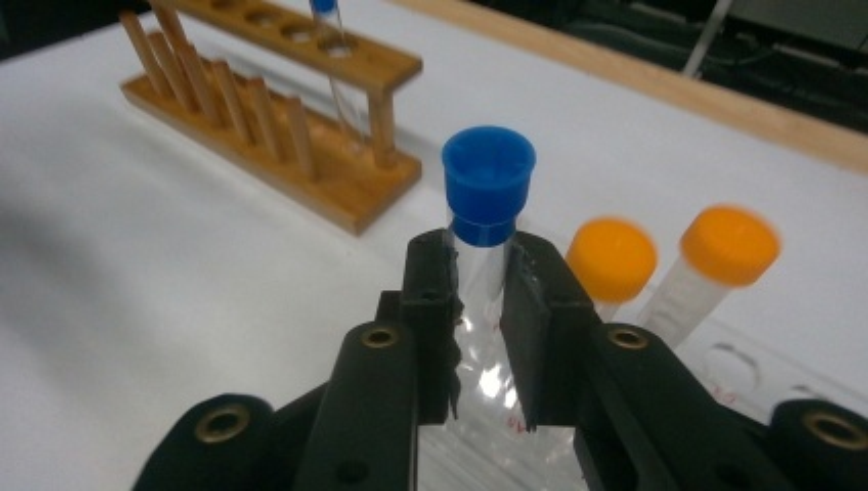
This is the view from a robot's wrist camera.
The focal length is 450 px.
How wide does the blue cap near (490, 156) measure, in centimetres? -> 1.2
Identify the one closer to the camera: the wooden tube rack or the blue cap near (490, 156). -> blue cap
